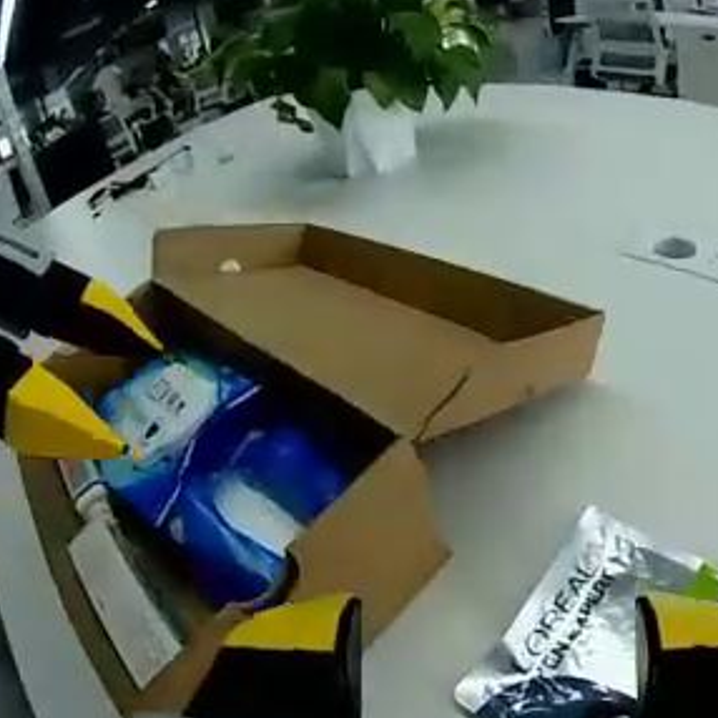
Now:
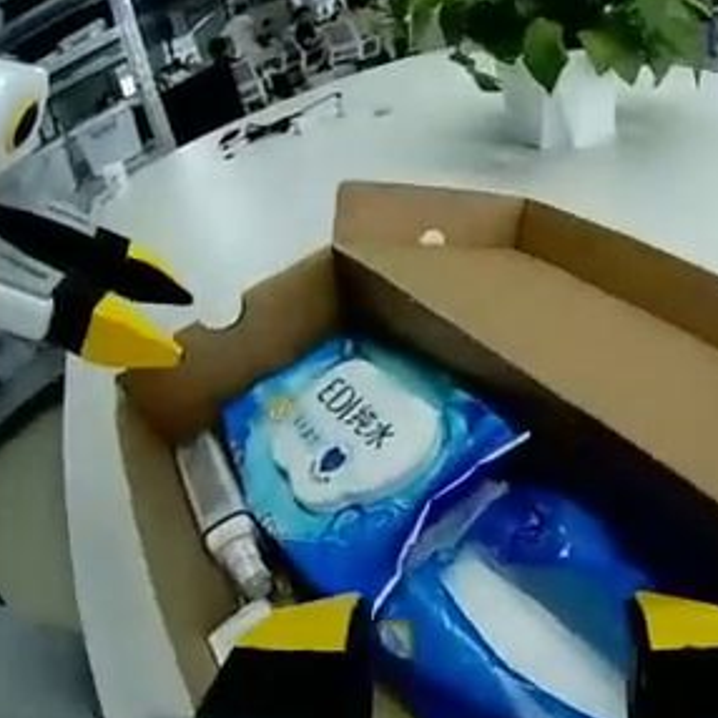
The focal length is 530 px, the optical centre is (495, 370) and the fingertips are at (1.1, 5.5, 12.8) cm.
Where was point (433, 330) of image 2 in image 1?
[214, 332]
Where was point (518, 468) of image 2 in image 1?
[267, 418]
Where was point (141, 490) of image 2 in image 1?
[32, 484]
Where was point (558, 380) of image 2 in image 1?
[275, 346]
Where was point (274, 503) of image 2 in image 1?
[119, 470]
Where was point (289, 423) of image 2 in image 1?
[129, 415]
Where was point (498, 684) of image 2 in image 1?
[226, 540]
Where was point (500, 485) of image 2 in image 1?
[258, 432]
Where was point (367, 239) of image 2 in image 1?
[176, 272]
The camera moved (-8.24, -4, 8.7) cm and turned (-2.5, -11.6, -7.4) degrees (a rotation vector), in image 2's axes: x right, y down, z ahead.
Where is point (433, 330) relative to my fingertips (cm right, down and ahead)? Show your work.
Same point in image 1: (214, 332)
Lens distortion: too large to triangulate
Depth by eye: about 23.6 cm
Right of the camera = (x - centre x) * depth / focal length = (433 - 495) * 23.6 / 530 = -2.8 cm
Down from the camera = (y - centre y) * depth / focal length = (330 - 370) * 23.6 / 530 = -1.8 cm
From the fingertips = (right, down, depth) - fingertips = (-2.8, -1.8, 23.6) - (1.1, 5.5, 12.8) = (-3.9, -7.3, 10.8) cm
Between the fingers? no
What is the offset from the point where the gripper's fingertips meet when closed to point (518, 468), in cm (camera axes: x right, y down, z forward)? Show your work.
Same point in image 1: (267, 418)
Lens distortion: too large to triangulate
Depth by eye: about 21.6 cm
Right of the camera = (x - centre x) * depth / focal length = (518 - 495) * 21.6 / 530 = 0.9 cm
Down from the camera = (y - centre y) * depth / focal length = (468 - 370) * 21.6 / 530 = 4.0 cm
From the fingertips = (right, down, depth) - fingertips = (0.9, 4.0, 21.6) - (1.1, 5.5, 12.8) = (-0.2, -1.5, 8.8) cm
Between the fingers? no
